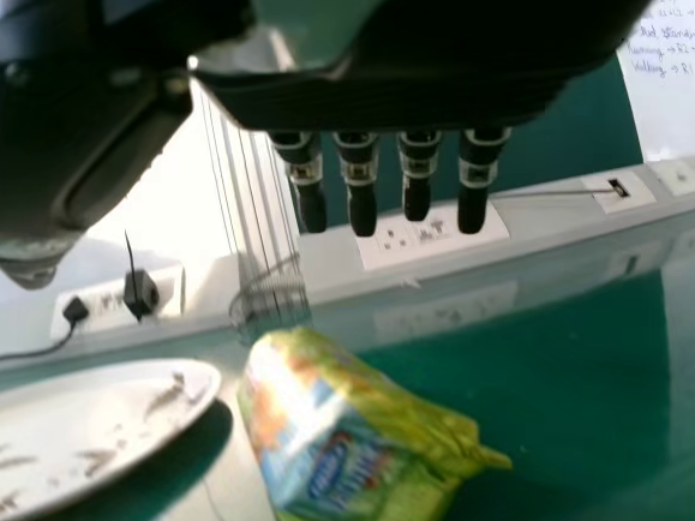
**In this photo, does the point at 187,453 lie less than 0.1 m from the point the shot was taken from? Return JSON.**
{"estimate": false}

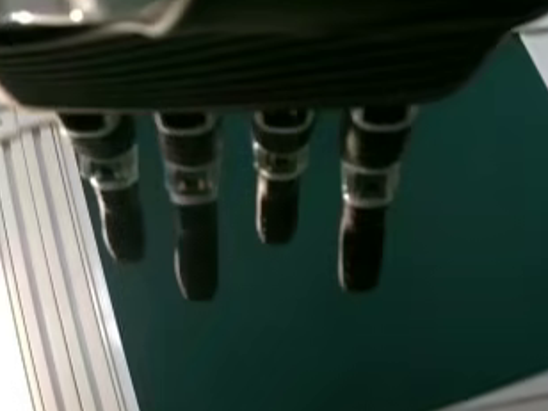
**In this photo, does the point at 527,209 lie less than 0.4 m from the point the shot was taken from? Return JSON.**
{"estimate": false}

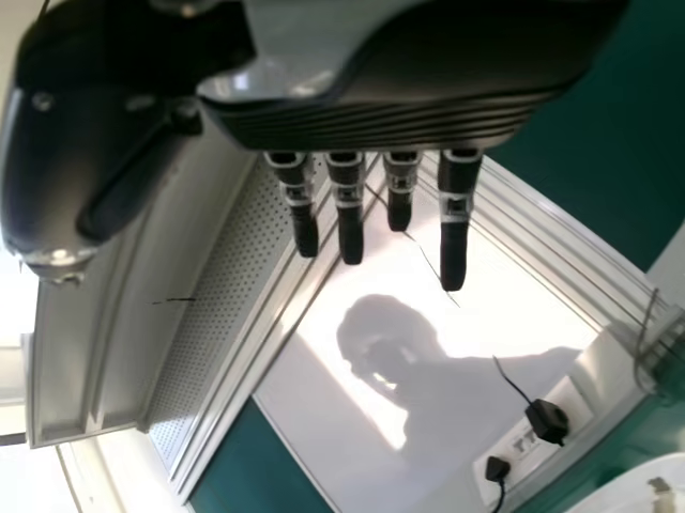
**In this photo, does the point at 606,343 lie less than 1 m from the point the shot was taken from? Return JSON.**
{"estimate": true}

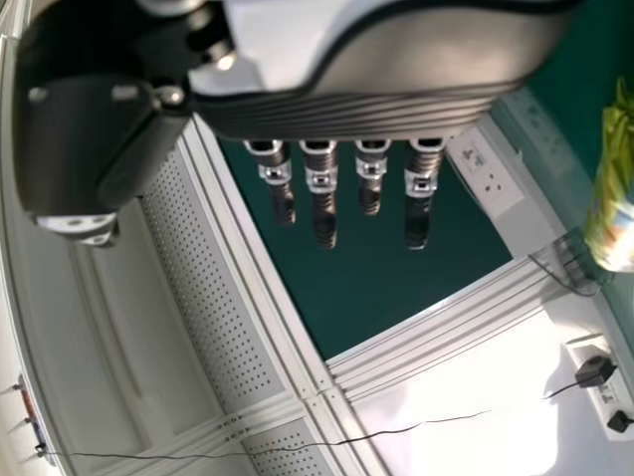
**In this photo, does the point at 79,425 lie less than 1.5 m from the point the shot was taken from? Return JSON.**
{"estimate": true}

